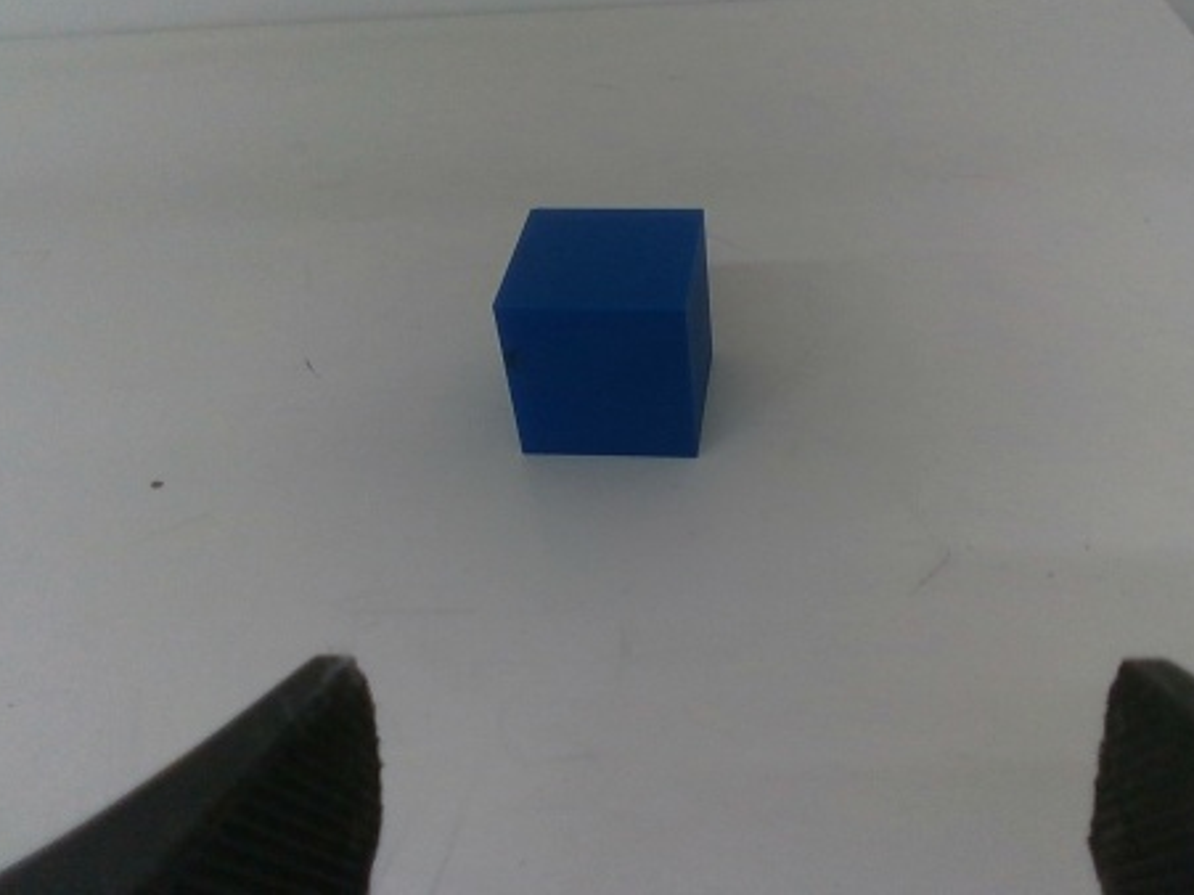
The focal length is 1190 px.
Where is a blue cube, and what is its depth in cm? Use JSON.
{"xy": [602, 332], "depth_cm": 31.1}
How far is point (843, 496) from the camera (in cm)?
31.7
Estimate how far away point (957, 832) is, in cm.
23.8
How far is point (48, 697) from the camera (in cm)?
28.1
